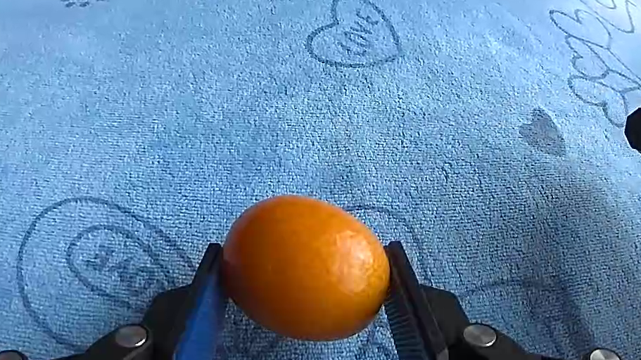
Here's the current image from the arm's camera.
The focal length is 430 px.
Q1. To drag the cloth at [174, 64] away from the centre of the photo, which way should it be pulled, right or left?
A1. Left

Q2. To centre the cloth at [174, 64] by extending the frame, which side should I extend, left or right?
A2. Left

